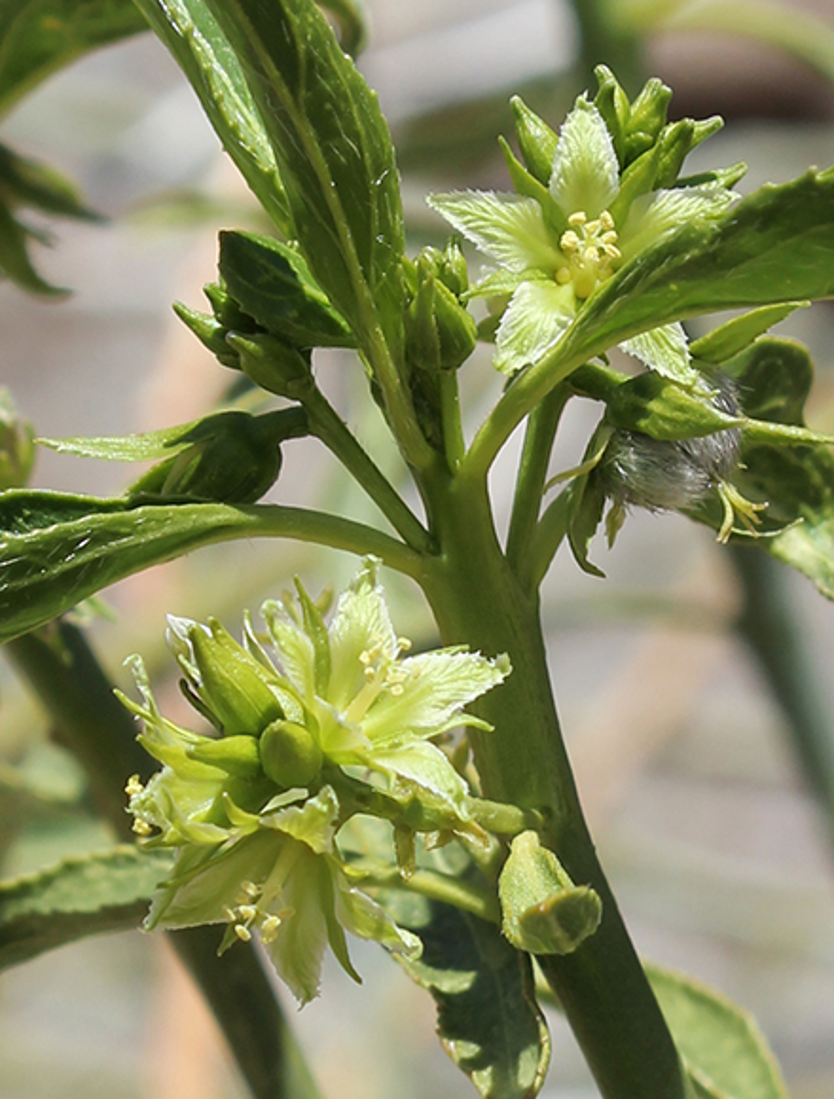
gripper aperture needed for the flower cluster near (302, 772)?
11 mm
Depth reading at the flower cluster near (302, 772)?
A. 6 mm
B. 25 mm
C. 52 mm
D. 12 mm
C
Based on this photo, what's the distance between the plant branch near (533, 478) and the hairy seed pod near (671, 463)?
4 mm
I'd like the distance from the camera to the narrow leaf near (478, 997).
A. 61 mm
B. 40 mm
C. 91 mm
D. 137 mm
A
